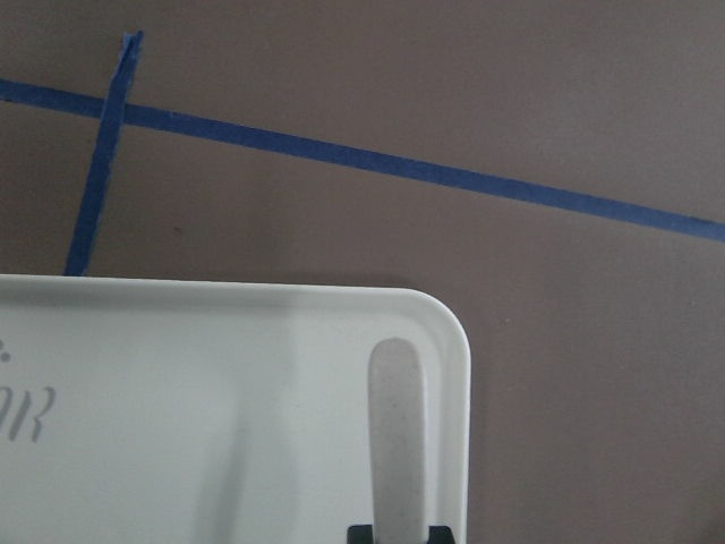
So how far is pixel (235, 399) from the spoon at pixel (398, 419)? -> Around 11.3 cm, point to point.
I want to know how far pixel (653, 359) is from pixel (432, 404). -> Roughly 11.9 cm in a straight line.
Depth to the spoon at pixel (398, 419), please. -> I'd say 15.0 cm.
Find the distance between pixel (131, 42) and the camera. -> Pixel (131, 42) sits about 25.2 cm away.
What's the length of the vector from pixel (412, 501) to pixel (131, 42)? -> approx 23.9 cm
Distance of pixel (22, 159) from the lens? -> Maybe 24.1 cm.
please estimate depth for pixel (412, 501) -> I'd say 14.8 cm.
